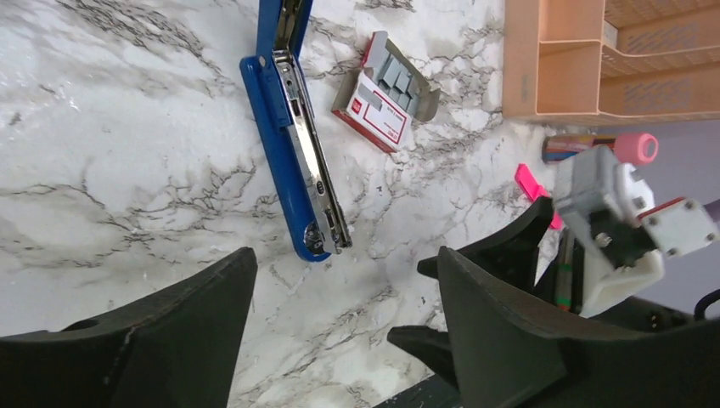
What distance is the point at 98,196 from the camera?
193mm

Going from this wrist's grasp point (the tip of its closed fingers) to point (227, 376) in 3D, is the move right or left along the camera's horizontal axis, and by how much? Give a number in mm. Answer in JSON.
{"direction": "left", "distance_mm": 36}

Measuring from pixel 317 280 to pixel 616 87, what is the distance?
605 mm

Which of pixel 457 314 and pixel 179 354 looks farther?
pixel 457 314

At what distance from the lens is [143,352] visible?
7.1cm

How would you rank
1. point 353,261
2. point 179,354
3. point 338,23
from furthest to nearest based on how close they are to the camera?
point 353,261, point 338,23, point 179,354

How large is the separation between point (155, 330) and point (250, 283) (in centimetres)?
6.6

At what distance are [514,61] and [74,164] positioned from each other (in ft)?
1.46

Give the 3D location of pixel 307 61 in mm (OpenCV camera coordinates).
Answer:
(-41, -108, 270)

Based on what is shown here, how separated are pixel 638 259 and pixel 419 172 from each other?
223 millimetres

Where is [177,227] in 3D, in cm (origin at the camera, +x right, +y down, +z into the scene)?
(-11.2, 1.1, 22.1)

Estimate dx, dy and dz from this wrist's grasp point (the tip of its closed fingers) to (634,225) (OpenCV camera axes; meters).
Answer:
(0.120, -0.012, 0.002)

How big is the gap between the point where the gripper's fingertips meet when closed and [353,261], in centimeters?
17.1

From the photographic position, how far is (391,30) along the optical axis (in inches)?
12.71

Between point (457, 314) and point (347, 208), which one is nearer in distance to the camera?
point (457, 314)

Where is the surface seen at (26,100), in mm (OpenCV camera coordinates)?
(-159, -51, 172)

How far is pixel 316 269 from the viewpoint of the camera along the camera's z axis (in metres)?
0.29

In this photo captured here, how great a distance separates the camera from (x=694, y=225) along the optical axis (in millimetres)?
143

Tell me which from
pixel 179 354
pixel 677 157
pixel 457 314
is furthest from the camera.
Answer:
pixel 677 157

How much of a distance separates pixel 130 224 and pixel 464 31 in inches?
14.39

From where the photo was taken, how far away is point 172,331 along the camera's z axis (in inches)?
3.22

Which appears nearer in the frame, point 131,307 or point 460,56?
point 131,307

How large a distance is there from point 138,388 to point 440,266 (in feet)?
0.34

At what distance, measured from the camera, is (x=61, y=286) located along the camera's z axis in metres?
0.19

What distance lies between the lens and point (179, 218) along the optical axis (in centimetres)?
22.1

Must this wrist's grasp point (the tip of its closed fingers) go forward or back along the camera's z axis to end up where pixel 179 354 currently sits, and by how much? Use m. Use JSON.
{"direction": "back", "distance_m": 0.064}

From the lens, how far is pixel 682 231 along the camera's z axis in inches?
5.69
